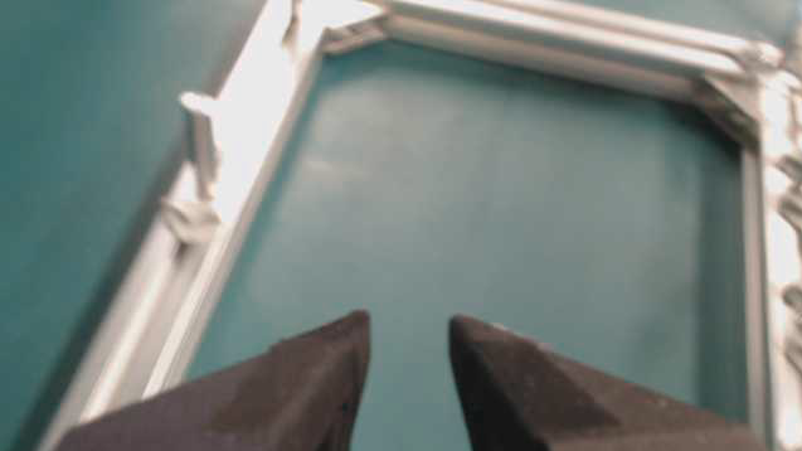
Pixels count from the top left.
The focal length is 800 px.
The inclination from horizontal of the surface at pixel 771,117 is 10 deg.
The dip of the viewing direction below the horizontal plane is 51 deg.
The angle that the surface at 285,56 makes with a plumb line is 77 deg.
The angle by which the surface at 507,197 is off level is 0 deg.
